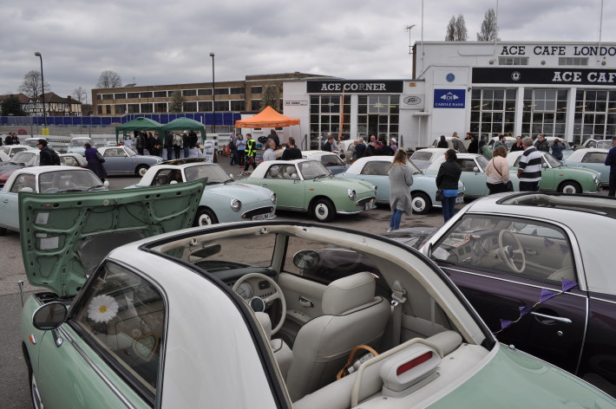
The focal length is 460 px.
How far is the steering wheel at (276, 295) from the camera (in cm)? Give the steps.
Endpoints: (241, 276), (282, 325)
Physical span ≈ 38.1 cm
Span in pixels = √((282 − 241)² + (325 − 276)²) = 64 px
Distance = focal length × physical span / span in pixels = 460 × 38.1 / 64 = 273.8 cm
